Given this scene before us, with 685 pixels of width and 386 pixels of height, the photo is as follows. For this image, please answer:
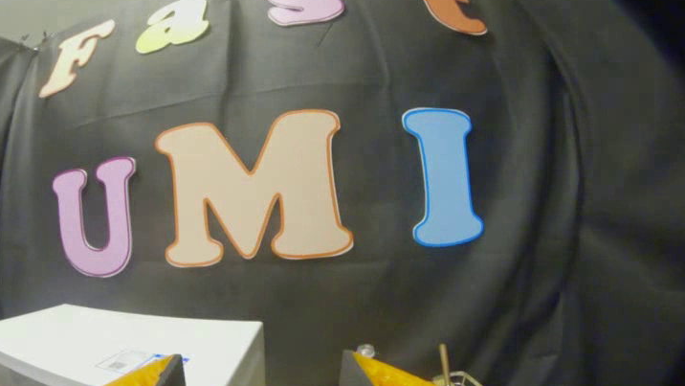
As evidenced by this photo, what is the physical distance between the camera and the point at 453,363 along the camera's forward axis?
1.757ft

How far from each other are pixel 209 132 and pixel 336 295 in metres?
0.430

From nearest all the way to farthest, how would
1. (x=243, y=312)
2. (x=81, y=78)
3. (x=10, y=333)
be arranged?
(x=10, y=333) < (x=243, y=312) < (x=81, y=78)

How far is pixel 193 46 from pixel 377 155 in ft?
1.685

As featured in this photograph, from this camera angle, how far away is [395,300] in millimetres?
539

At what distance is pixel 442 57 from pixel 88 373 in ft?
2.849

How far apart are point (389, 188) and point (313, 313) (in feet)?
0.969

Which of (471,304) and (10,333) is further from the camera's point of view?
(471,304)

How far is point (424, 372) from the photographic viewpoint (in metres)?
0.524

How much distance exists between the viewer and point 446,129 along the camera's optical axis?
0.595m

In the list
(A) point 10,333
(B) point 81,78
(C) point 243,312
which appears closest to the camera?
(A) point 10,333

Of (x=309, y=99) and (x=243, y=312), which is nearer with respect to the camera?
(x=243, y=312)

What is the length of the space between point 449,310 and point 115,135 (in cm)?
83.5

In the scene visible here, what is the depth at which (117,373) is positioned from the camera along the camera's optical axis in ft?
0.608

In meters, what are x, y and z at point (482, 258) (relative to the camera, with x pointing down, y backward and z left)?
(0.133, -0.564, -0.293)

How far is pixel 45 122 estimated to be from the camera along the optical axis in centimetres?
54.4

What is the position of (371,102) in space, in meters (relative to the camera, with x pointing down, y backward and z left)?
(-0.202, -0.591, -0.067)

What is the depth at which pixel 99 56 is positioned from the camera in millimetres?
590

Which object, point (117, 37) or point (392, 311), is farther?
point (117, 37)

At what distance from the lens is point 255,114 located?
0.571 metres

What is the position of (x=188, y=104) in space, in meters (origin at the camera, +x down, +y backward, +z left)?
(-0.221, -0.565, 0.306)

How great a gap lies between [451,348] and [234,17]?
0.984 m

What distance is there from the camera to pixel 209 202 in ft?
1.755
